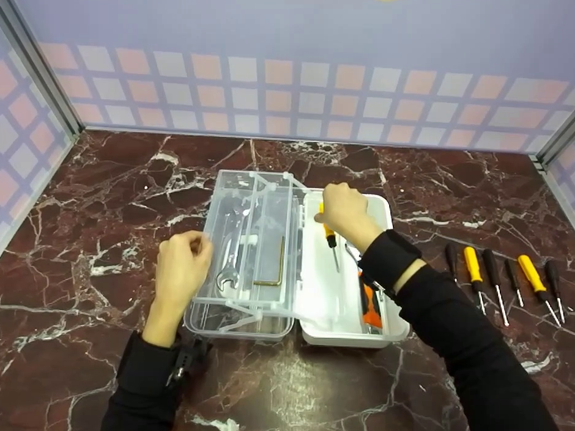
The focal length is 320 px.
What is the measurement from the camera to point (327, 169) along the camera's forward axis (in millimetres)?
742

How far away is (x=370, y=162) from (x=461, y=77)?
259mm

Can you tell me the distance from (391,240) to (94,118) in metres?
0.786

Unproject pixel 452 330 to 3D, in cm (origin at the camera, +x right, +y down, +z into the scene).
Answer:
(17.6, 12.2, 33.4)

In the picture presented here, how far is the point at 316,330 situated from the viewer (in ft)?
1.442

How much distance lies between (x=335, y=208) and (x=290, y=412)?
0.957 ft

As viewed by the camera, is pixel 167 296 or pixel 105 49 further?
pixel 105 49

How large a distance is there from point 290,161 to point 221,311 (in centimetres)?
38.0

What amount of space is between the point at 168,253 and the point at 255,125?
19.50 inches

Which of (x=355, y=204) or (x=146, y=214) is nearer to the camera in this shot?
(x=355, y=204)

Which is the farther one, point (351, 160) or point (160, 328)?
point (351, 160)

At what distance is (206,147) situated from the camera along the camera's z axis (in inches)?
30.22

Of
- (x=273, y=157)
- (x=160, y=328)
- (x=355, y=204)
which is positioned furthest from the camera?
(x=273, y=157)

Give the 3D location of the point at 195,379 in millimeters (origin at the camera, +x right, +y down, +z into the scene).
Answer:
(-133, 237, 465)

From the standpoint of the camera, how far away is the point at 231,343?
49.6 cm

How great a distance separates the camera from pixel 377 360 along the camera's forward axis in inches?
19.22

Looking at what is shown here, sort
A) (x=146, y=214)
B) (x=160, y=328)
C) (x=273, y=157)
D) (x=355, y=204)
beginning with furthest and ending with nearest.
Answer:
(x=273, y=157) → (x=146, y=214) → (x=355, y=204) → (x=160, y=328)

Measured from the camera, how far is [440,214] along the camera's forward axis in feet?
2.211

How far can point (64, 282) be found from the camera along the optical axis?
1.805 ft

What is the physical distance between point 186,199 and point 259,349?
1.123ft

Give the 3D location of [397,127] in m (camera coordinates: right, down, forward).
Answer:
(0.273, -0.219, 0.794)

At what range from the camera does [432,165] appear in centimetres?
76.6

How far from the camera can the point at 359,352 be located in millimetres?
493
